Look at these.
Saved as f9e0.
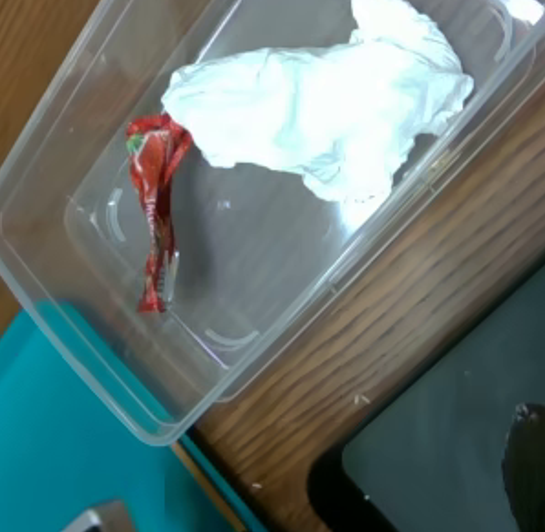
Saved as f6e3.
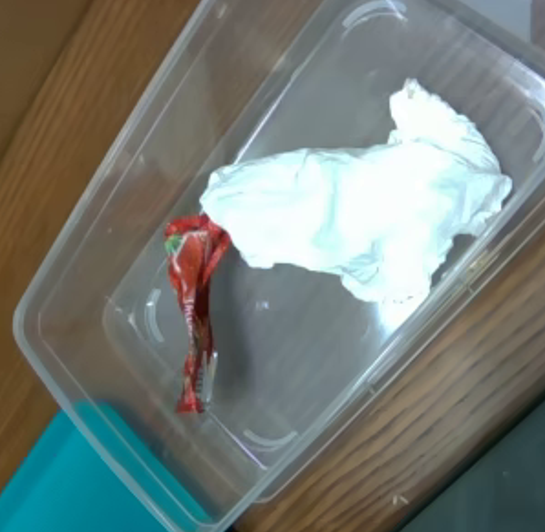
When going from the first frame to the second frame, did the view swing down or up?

Up

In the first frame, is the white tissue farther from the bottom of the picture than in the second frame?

Yes

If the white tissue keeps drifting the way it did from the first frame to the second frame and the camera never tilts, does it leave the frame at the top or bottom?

Bottom

